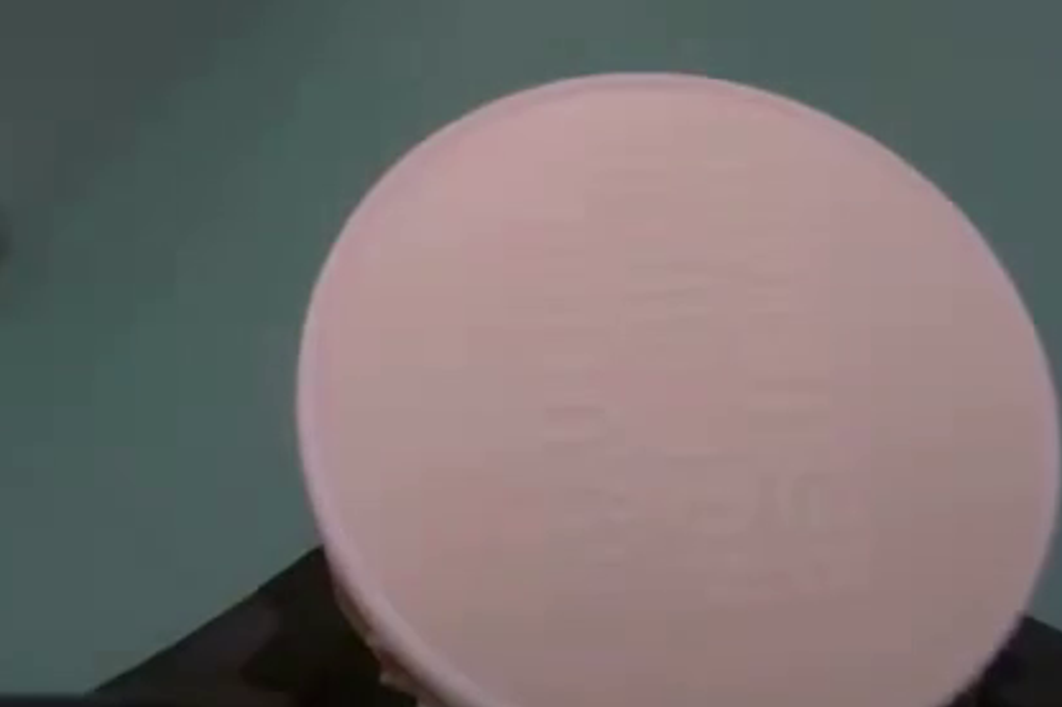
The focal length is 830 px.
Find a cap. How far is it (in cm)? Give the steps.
Location: (680, 414)
Opposite edges: (299, 432), (1058, 432)
Span in the image = 1058 - 299 = 759 px
Physical span ≈ 5.3 cm
Depth = focal length × physical span / span in the image = 830 × 5.3 / 759 = 5.8 cm
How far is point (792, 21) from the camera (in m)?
0.250
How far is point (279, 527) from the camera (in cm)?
17.1
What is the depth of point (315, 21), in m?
0.271
